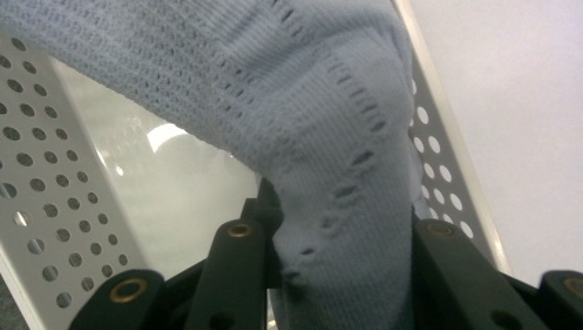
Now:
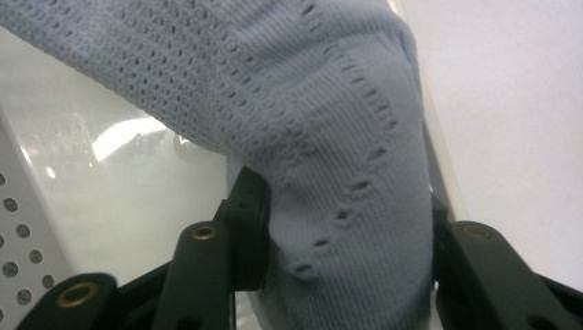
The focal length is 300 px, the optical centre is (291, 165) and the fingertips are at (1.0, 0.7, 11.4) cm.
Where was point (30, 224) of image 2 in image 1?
[108, 216]
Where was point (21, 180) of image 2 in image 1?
[99, 178]
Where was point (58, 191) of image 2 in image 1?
[126, 188]
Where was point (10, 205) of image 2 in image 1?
[92, 199]
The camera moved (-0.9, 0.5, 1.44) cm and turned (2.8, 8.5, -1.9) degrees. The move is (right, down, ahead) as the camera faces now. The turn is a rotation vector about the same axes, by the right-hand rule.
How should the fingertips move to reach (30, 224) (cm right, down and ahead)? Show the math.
Match in image 1: (108, 216)
Lens distortion: small
Without the rotation = (108, 216) rotated by (-2.8, -8.5, 1.9) degrees = (36, 230)
Disparity in x = 36 - 30 = 6 px, too small to triangulate
Depth ≈ 16.1 cm
Right of the camera ≈ -14.2 cm
Down from the camera ≈ 3.2 cm
From the fingertips = (right, down, depth) - fingertips = (-14.2, 3.2, 16.1) - (1.0, 0.7, 11.4) = (-15.2, 2.5, 4.7) cm
Between the fingers? no
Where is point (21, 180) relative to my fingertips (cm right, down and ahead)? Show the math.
Match in image 1: (99, 178)
Lens distortion: small
Without the rotation = (99, 178) rotated by (-2.8, -8.5, 1.9) degrees = (28, 187)
Disparity in x = 28 - 21 = 7 px, too small to triangulate
Depth ≈ 16.6 cm
Right of the camera ≈ -15.2 cm
Down from the camera ≈ 0.9 cm
From the fingertips = (right, down, depth) - fingertips = (-15.2, 0.9, 16.6) - (1.0, 0.7, 11.4) = (-16.2, 0.2, 5.2) cm
Between the fingers? no
